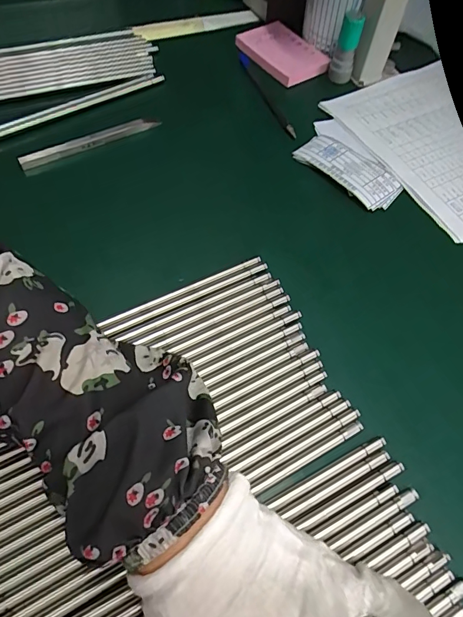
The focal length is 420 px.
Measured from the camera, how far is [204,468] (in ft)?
0.634

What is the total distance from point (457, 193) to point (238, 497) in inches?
13.60

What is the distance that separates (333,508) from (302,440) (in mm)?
42

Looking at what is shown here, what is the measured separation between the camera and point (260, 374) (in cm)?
28.4

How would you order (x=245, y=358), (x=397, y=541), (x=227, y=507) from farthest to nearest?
(x=245, y=358)
(x=397, y=541)
(x=227, y=507)

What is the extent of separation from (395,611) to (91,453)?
0.565 feet

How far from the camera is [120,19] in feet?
1.921

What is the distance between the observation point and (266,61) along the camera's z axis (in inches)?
18.35

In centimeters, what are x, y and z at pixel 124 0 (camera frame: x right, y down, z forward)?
(-14.9, -43.0, 58.1)

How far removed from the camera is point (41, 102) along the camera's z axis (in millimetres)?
417

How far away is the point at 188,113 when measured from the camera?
1.453ft

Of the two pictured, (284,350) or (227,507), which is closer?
(227,507)

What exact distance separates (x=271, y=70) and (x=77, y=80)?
0.693 ft

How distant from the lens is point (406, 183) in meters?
0.390

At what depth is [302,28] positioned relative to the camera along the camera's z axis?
49.0 centimetres

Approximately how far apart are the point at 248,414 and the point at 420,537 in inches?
4.79

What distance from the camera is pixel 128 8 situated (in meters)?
0.584

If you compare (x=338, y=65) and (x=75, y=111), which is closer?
(x=75, y=111)

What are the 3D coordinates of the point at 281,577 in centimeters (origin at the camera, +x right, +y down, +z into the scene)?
(2.3, 12.5, 19.3)

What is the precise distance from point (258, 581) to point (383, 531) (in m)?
0.094

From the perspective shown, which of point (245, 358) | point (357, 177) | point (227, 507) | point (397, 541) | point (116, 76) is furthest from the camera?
point (116, 76)

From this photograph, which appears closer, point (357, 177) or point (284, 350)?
point (284, 350)

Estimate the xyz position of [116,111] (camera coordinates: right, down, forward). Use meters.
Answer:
(-0.119, -0.204, 0.431)
